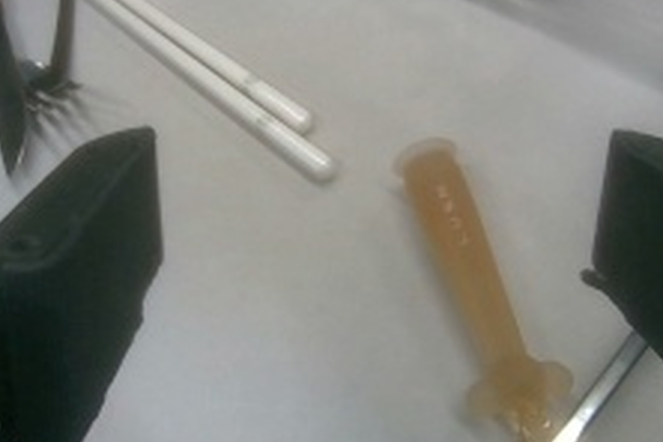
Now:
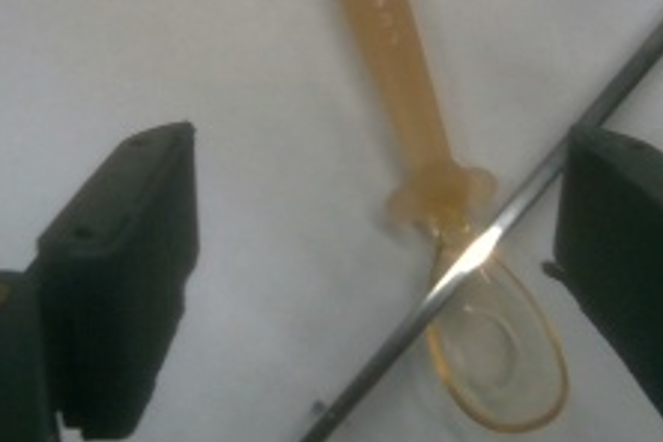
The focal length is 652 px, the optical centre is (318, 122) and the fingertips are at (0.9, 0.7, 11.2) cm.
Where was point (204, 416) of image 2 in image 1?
out of view
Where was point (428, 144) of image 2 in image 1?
[502, 339]
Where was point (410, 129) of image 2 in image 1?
[484, 325]
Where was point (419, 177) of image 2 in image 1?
[496, 370]
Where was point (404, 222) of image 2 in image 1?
[485, 415]
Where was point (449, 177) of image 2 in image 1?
[525, 370]
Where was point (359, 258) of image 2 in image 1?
out of view
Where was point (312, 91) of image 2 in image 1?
[391, 289]
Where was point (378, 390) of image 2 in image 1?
out of view
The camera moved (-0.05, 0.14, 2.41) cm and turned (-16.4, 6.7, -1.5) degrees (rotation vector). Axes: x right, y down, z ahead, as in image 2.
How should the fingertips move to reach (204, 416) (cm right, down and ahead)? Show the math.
Match in image 1: out of view, so can't triangulate
Depth by eye: about 15.1 cm
Right of the camera = (x - centre x) * depth / focal length = (204 - 318) * 15.1 / 652 = -2.6 cm
Down from the camera = (y - centre y) * depth / focal length = (416 - 122) * 15.1 / 652 = 6.8 cm
Offset = (right, down, depth) - fingertips = (-2.6, 6.8, 15.1) - (0.9, 0.7, 11.2) = (-3.5, 6.1, 3.9) cm
Would the fingertips close on that exact spot? no
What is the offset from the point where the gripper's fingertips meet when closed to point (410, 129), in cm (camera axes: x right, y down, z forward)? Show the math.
Match in image 1: (484, 325)
Lens distortion: small
With the camera's turn undone = (484, 325) rotated by (16.4, -6.7, 1.5) degrees = (396, 133)
Parallax in x = 396 - 410 = -14 px
Pixels from centre = 396 - 318 = 78 px
Depth = (focal length * move right - pixels from centre * move ahead) / parallax = (652 * (-0.05) - 78 * 2.41) / (-14) = (-32.6 - 187.98) / (-14) = -220.58 / (-14) = 15.8 cm
Right of the camera = (x - centre x) * depth / focal length = (410 - 318) * 15.8 / 652 = 2.2 cm
Down from the camera = (y - centre y) * depth / focal length = (129 - 122) * 15.8 / 652 = 0.2 cm
Offset = (right, down, depth) - fingertips = (2.2, 0.2, 15.8) - (0.9, 0.7, 11.2) = (1.3, -0.5, 4.6) cm
Would the fingertips close on that exact spot? no
